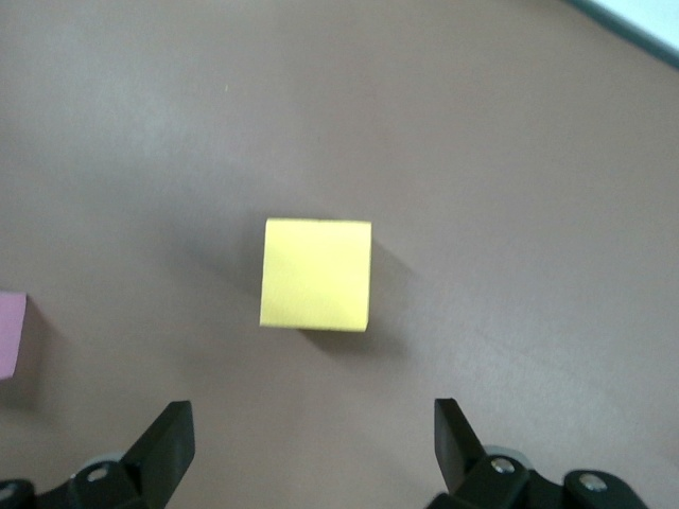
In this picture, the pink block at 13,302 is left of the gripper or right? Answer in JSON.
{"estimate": "left"}
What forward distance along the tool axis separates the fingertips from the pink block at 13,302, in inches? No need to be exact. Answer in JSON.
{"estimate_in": 5}
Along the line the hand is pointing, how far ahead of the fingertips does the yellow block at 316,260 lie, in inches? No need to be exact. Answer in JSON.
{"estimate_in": 3}
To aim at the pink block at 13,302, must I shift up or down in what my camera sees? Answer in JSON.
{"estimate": "up"}
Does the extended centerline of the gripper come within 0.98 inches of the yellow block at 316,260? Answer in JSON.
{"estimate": false}
